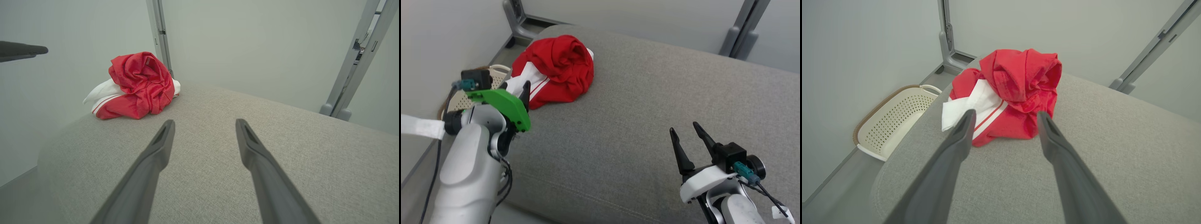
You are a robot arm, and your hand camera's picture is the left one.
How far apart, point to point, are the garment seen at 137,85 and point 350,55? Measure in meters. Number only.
0.746
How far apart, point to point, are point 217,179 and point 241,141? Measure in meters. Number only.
0.168
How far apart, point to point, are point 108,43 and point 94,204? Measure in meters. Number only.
0.754
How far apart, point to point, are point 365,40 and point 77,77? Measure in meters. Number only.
1.143
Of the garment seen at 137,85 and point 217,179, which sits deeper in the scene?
garment seen at 137,85
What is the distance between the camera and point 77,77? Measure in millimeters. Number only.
679
